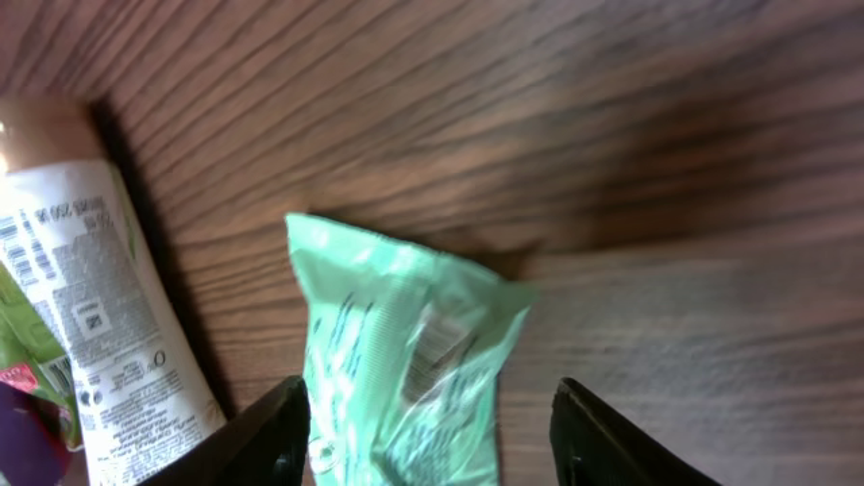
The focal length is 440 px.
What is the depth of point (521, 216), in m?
0.126
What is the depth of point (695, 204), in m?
0.107
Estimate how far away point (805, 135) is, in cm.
9.5
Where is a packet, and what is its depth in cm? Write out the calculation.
Position in the image: (419, 316)
Endpoints: (307, 349), (510, 349)
Span in pixels = 510 - 307 = 203 px
Real span: about 6.3 cm
Distance from the camera = focal length * real span / span in pixels = 440 * 6.3 / 203 = 13.7 cm
